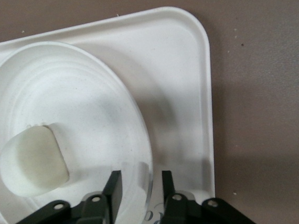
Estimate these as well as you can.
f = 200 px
Prompt: Is the bun @ (33, 161) at less than 9.4 in from the camera?
Response: Yes.

Prompt: If you measured straight from the bun @ (33, 161) to point (64, 40) with a ruler, what would you get?
Response: Approximately 4.5 in.

Prompt: What depth does the camera see point (66, 70) at?
Response: Approximately 7.5 in.

Prompt: As seen in the photo, which lies farther from the camera: point (146, 190) or point (19, 41)?
Response: Point (19, 41).

